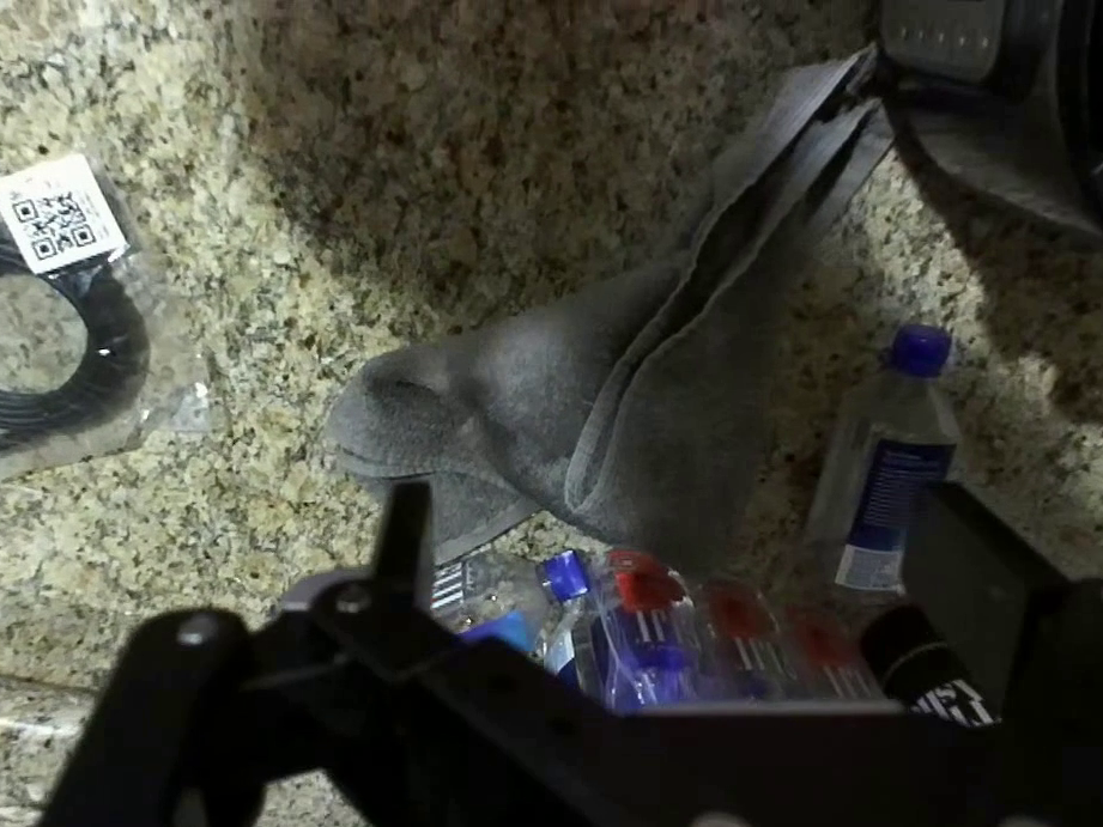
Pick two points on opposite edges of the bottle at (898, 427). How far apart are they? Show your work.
Real size ~ 17.9 cm
Opposite edges: (843, 599), (931, 327)
Apparent size = sqrt((931 - 843)**2 + (599 - 327)**2) = 286 px
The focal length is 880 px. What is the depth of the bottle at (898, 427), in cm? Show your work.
Distance = focal length * real size / apparent size = 880 * 17.9 / 286 = 55.1 cm
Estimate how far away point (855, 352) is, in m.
0.550
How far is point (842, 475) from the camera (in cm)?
54.7
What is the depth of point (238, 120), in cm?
46.8
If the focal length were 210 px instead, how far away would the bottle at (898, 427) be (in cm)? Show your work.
Distance = focal length * real size / apparent size = 210 * 17.9 / 286 = 13.1 cm
